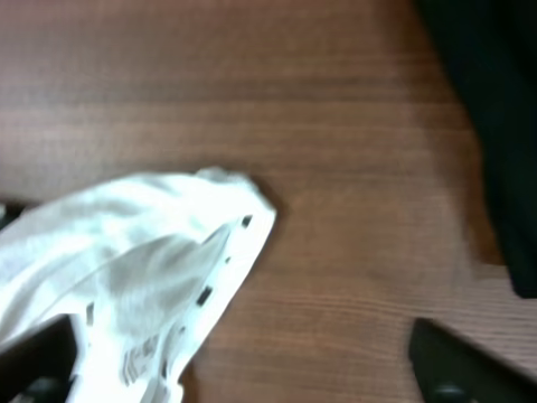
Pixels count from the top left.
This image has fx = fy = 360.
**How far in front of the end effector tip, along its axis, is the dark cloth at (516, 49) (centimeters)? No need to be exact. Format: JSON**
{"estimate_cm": 10}

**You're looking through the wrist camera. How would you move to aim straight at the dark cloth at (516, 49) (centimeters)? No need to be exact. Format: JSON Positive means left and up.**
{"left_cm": -12, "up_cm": 7}

